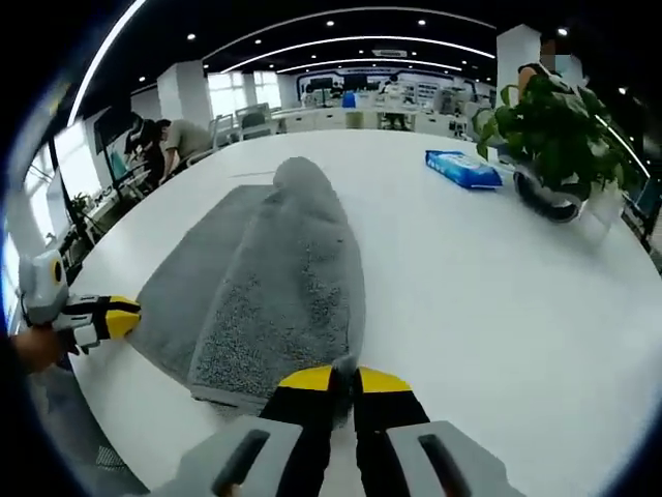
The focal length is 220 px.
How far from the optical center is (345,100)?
2393 millimetres

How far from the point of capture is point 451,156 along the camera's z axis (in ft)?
1.332

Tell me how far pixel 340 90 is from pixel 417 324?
221.78 inches

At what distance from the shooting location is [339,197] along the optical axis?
330mm

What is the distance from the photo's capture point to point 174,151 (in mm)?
1323

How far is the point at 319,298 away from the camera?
0.527 feet

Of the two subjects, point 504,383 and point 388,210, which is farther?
point 388,210

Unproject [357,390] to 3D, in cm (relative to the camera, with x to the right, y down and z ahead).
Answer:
(0.7, 5.4, 8.3)

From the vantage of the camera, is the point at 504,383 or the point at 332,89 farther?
the point at 332,89

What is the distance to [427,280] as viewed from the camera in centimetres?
19.6

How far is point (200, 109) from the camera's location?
7.850 feet

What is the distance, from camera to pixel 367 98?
2.249 meters

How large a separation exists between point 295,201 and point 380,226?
10.7 centimetres

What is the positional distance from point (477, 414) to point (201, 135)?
2298mm

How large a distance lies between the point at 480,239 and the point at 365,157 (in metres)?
0.365

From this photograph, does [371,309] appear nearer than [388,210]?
Yes

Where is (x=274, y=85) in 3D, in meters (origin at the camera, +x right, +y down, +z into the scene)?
(-1.839, -5.042, 4.401)
